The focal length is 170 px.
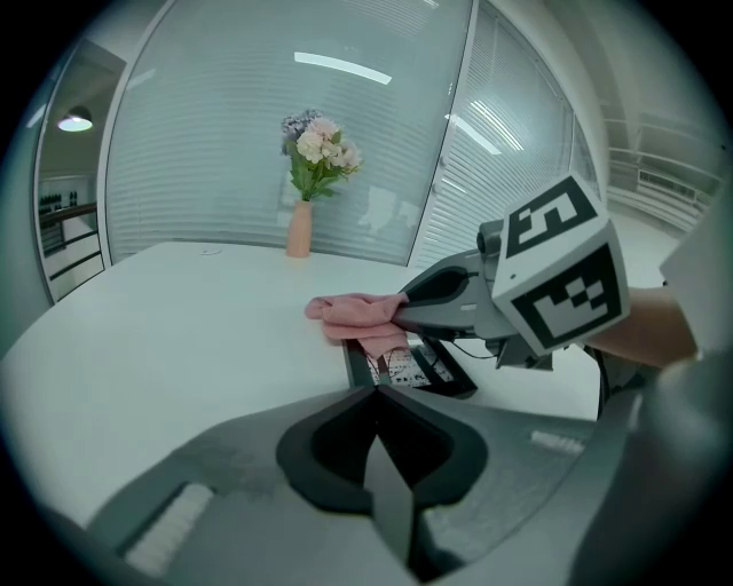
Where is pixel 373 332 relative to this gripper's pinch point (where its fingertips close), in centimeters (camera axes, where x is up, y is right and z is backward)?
(1.8, -0.3, -4.9)

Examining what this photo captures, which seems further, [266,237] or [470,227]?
[470,227]

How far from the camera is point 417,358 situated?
0.161 m

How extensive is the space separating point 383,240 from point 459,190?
0.334 meters

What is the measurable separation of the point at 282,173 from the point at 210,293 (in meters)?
0.357

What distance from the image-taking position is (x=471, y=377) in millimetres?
160

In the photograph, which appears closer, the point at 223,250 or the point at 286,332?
the point at 286,332

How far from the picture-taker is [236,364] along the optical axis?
11.0 centimetres

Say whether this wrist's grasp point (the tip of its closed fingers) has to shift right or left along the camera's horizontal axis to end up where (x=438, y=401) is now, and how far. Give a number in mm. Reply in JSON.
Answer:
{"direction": "right", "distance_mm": 27}

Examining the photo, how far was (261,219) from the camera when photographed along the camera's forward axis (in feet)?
1.294

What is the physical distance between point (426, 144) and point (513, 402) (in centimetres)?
63.4

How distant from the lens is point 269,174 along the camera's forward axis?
1.144 feet

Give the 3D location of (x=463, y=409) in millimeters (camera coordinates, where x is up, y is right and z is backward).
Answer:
(-51, 42, -63)

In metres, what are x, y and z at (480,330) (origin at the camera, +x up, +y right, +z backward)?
(-0.022, 0.071, -0.098)

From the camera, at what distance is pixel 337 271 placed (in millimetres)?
357

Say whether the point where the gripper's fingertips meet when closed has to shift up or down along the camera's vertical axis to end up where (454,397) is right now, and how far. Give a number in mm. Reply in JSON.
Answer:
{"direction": "down", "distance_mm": 34}

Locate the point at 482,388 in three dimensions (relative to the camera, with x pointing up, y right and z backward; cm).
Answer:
(-9.7, 11.8, -14.7)

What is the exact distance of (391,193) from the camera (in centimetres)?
46.2

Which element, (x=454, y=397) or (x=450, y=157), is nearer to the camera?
(x=454, y=397)

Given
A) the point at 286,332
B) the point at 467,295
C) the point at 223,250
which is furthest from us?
the point at 223,250

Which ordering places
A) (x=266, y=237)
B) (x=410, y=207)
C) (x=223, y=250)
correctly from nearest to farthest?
(x=223, y=250)
(x=266, y=237)
(x=410, y=207)

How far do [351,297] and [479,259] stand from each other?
5.03 inches

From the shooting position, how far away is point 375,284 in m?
0.341

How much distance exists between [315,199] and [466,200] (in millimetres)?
517

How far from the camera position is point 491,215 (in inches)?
23.27

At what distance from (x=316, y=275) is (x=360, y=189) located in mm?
293

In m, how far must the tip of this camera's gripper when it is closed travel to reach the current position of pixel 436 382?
0.062
